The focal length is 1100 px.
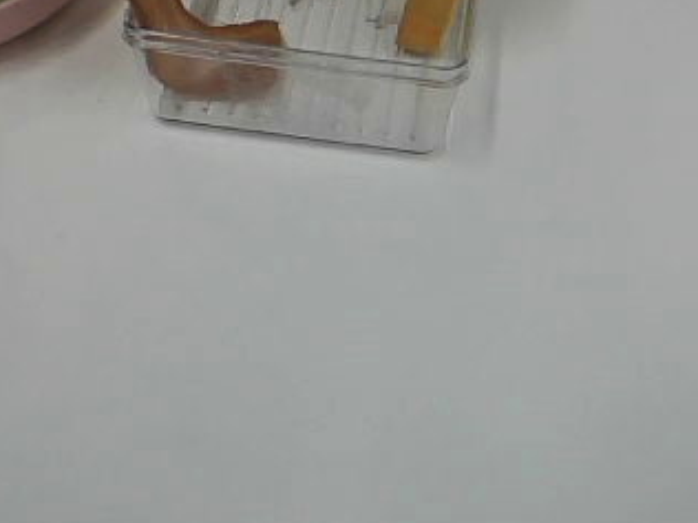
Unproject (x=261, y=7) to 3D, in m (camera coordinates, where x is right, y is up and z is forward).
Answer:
(-0.039, 0.114, 0.503)

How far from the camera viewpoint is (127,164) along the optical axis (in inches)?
17.33

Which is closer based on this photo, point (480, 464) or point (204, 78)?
point (480, 464)

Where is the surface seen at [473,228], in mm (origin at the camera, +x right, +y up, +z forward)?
(48, 13, 429)

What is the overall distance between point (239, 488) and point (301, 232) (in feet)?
0.362

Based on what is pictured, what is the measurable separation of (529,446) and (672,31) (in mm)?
227

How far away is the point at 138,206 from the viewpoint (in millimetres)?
427

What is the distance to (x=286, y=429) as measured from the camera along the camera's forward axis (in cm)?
37.0

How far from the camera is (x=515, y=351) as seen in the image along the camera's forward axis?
0.394 meters

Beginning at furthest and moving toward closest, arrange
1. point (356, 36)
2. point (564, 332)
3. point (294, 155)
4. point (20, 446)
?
point (356, 36) > point (294, 155) > point (564, 332) > point (20, 446)

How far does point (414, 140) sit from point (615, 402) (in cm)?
13.3

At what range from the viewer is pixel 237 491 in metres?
0.355

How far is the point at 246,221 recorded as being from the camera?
42.5 centimetres

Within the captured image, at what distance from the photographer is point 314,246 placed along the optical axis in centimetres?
41.9

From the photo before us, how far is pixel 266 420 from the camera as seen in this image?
1.219 ft

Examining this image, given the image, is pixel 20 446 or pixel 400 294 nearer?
pixel 20 446

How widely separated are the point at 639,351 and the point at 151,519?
181 mm

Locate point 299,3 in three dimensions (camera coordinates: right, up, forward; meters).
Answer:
(-0.023, 0.116, 0.505)

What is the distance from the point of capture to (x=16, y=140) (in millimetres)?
446

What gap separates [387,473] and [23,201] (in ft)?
0.587

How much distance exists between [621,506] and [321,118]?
7.37 inches

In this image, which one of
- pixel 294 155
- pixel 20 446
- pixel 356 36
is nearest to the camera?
pixel 20 446
